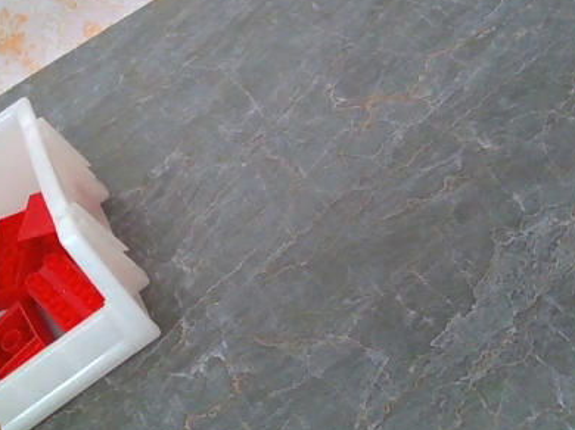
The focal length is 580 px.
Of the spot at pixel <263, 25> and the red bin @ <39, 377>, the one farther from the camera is the spot at pixel <263, 25>.
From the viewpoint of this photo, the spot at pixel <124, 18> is 54.4cm away.
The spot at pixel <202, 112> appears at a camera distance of 42.0cm.
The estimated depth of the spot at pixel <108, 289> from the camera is 30.0cm.
